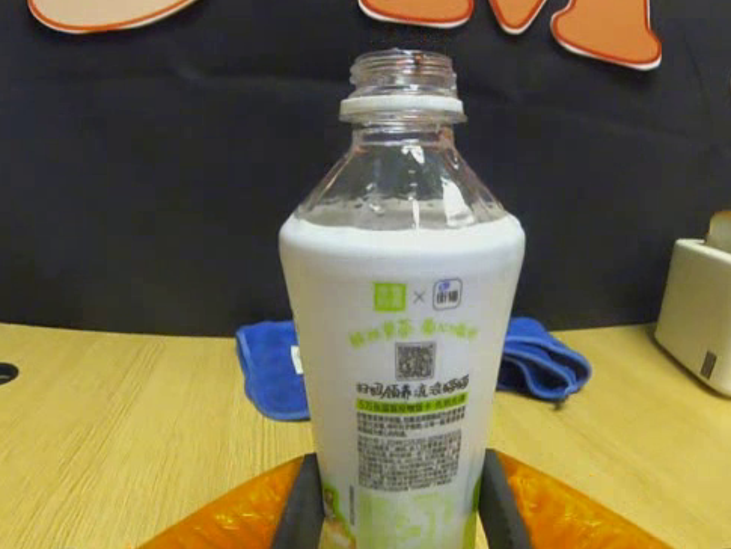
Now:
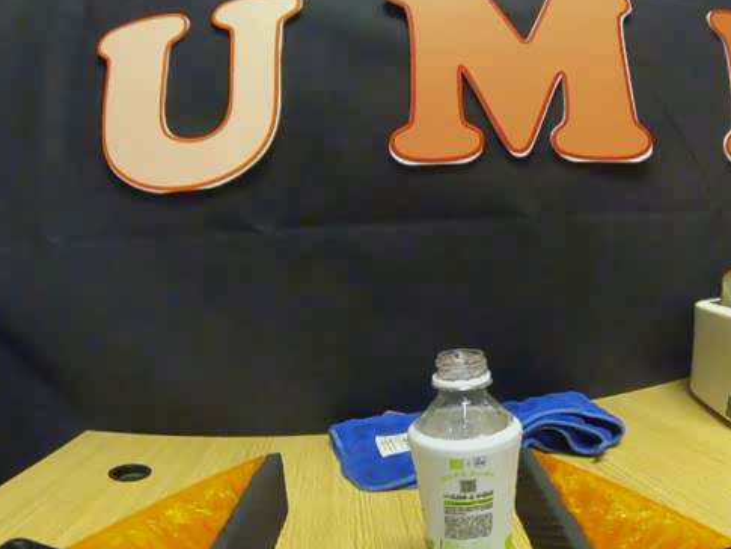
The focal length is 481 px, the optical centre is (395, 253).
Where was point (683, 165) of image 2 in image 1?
[688, 87]
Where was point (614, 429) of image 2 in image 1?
[579, 370]
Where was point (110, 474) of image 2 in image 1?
out of view
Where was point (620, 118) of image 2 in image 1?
[631, 20]
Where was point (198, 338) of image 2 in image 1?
[93, 210]
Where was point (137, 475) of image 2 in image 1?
[2, 378]
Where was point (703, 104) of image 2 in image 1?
[718, 34]
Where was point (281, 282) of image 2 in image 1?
[199, 146]
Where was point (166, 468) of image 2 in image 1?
[36, 369]
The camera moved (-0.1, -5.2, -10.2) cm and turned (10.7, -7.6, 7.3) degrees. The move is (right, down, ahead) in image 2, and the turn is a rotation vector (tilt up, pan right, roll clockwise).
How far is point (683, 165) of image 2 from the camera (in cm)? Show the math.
Same point in image 1: (688, 87)
Lens distortion: too large to triangulate
Depth ~ 57.9 cm
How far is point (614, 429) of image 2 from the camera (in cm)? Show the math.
Same point in image 1: (579, 370)
Lens distortion: too large to triangulate
Depth ~ 46.8 cm
